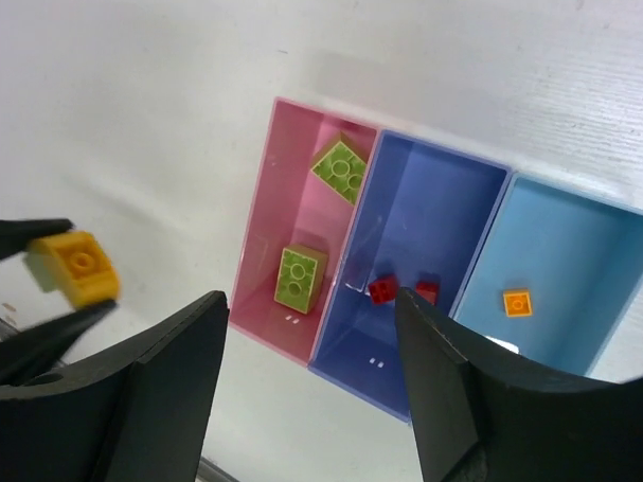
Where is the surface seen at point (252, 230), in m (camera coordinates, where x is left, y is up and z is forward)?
(0.048, 0.007, 0.296)

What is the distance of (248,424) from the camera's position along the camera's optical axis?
422mm

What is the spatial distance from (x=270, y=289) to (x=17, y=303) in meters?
0.432

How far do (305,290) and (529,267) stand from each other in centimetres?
16.4

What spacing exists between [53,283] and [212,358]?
222 mm

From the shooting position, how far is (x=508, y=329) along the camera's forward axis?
0.292 meters

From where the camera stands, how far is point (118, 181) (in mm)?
441

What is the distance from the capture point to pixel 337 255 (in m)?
0.341

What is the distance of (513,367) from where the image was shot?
7.7cm

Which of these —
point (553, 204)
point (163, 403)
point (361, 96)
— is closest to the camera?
point (163, 403)

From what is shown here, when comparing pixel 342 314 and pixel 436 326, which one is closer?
pixel 436 326

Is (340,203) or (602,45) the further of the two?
(340,203)

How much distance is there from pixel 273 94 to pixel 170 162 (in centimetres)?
13.1

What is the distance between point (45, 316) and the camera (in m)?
0.546

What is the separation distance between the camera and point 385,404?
26.7 centimetres

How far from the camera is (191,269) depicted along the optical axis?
0.418 m

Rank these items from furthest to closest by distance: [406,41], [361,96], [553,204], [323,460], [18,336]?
[323,460] > [361,96] > [406,41] > [553,204] > [18,336]

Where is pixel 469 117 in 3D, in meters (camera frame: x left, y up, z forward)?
(-0.101, 0.084, 0.282)

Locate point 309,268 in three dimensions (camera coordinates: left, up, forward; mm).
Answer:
(9, -22, 331)

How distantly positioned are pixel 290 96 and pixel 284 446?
0.325 m

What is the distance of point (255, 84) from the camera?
34.9cm

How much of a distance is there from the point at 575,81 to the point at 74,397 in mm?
297

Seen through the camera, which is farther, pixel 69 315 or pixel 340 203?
pixel 340 203
